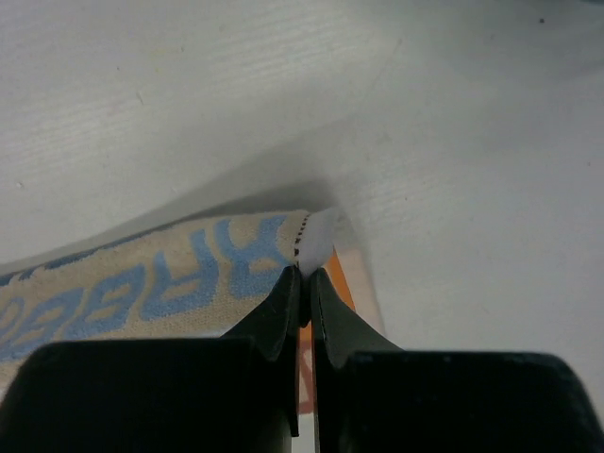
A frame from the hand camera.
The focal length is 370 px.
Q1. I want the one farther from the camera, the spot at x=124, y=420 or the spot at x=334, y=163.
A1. spot at x=334, y=163

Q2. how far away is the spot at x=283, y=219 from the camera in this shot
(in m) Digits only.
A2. 0.210

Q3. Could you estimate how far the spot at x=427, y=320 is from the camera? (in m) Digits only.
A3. 0.254

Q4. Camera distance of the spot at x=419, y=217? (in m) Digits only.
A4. 0.227

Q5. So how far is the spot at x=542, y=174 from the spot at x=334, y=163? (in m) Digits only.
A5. 0.126

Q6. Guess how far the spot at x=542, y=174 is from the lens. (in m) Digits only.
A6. 0.220

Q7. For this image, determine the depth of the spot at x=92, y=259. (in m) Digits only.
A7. 0.222

